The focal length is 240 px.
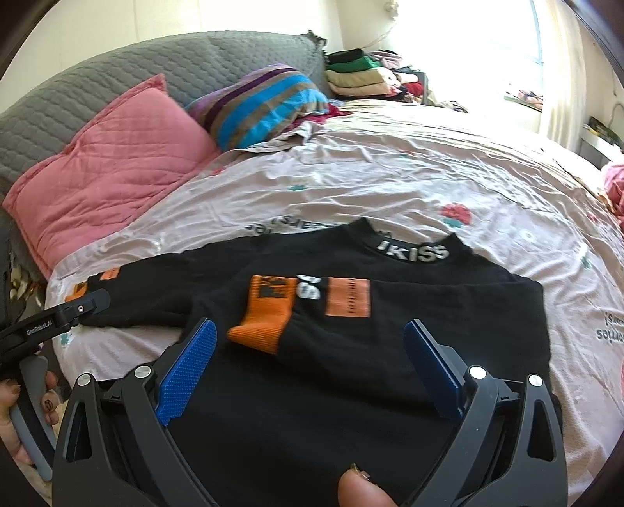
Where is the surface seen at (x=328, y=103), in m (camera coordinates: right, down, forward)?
(0.085, -0.714, 0.953)

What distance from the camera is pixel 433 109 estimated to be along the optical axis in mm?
1116

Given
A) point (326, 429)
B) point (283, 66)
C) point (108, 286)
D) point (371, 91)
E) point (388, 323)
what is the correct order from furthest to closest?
point (371, 91)
point (283, 66)
point (108, 286)
point (388, 323)
point (326, 429)

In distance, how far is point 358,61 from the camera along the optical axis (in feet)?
4.33

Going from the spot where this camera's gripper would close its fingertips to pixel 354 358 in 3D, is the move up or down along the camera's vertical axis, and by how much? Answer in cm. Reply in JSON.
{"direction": "down", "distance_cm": 4.6}

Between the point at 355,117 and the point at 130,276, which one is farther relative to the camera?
the point at 355,117

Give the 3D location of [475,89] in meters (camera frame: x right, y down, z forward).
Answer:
(1.730, -1.745, 1.584)

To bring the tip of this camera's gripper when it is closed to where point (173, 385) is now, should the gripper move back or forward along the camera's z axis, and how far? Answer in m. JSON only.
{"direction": "back", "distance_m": 0.063}

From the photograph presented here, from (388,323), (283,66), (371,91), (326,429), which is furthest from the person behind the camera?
(371,91)

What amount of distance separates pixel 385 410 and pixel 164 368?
160 mm

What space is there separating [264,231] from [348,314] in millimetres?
194

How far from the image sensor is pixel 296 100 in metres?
0.74

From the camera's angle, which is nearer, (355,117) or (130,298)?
(130,298)

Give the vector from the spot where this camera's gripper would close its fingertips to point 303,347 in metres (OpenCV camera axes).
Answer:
(-0.006, 0.038, 0.057)

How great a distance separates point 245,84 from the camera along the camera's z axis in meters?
0.70

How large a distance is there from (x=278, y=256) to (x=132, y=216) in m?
0.47

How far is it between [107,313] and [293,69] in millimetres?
1106

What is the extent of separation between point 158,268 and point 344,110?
116.8cm

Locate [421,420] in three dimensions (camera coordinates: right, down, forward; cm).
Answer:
(8.7, 12.8, 13.9)

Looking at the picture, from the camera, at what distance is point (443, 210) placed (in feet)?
1.16

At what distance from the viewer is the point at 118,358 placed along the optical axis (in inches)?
7.71

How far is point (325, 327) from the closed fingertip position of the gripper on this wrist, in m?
0.10

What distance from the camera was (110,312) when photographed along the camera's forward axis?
0.25m

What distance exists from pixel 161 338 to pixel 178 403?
7.85 inches

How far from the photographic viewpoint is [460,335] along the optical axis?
189 millimetres

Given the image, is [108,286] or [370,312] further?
[108,286]

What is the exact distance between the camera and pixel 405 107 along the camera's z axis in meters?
1.14
